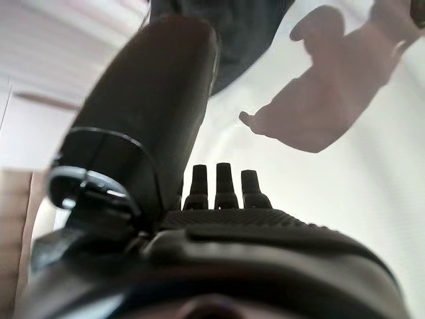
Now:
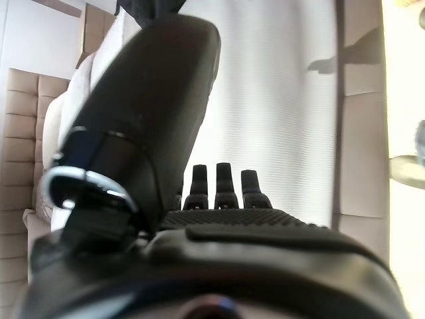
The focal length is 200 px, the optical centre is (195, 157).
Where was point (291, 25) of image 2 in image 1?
[389, 56]
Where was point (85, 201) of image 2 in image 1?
on the gripper
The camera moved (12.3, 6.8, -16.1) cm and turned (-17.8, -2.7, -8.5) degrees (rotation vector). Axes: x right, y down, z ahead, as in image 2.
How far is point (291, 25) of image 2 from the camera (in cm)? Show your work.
Same point in image 1: (389, 56)
Lens distortion: small
Without the rotation = (389, 56) rotated by (17.8, 2.7, 8.5) degrees = (479, -6)
Parallax in x = 479 - 291 = 188 px
Pixels from centre = 479 - 195 = 284 px
Depth = (focal length · move right - pixels from centre · move ahead) / parallax = (200 · 12.3 - 284 · (-16.1)) / 188 = (2460 - (-4572.4)) / 188 = 7032.4 / 188 = 37.4 cm
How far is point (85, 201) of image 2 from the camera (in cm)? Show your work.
Same point in image 1: it moves with the camera, so can't triangulate
Depth ≈ 5.5 cm
